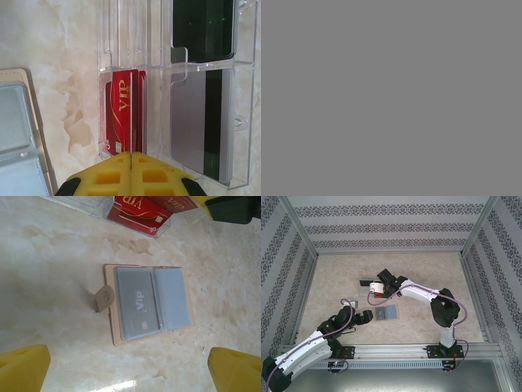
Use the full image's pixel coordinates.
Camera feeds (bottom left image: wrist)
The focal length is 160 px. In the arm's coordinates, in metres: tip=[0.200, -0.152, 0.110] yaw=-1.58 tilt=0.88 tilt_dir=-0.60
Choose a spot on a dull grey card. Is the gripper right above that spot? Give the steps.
Dull grey card: at (136, 304)
Where the gripper would land: (77, 344)
Offset right in the picture ≈ 0.072 m
Offset up in the picture ≈ 0.051 m
Picture right, in the arm's axes = (cos(yaw), sin(yaw)) = (cos(-1.58), sin(-1.58)) = (-0.009, -1.000)
Picture up, in the arm's axes = (-sin(yaw), cos(yaw)) = (1.000, -0.009)
Move = offset right × picture right + offset up × picture up = 0.072 × (-0.009, -1.000) + 0.051 × (1.000, -0.009) = (0.050, -0.072) m
Goal = tip + move = (0.200, -0.152) + (0.050, -0.072) = (0.250, -0.224) m
Length of the move = √(0.050² + (-0.072)²) = 0.088 m
Lined up (within 0.02 m)? 0.088 ≥ 0.02, so no
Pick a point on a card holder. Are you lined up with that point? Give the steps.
Card holder: at (109, 273)
Where the gripper would land: (77, 344)
Offset right in the picture ≈ 0.032 m
Offset up in the picture ≈ 0.086 m
Picture right, in the arm's axes = (cos(yaw), sin(yaw)) = (cos(-1.58), sin(-1.58)) = (-0.009, -1.000)
Picture up, in the arm's axes = (-sin(yaw), cos(yaw)) = (1.000, -0.009)
Move = offset right × picture right + offset up × picture up = 0.032 × (-0.009, -1.000) + 0.086 × (1.000, -0.009) = (0.086, -0.033) m
Goal = tip + move = (0.200, -0.152) + (0.086, -0.033) = (0.286, -0.185) m
Length of the move = √(0.086² + (-0.033)²) = 0.092 m
Lined up (within 0.02 m)? 0.092 ≥ 0.02, so no
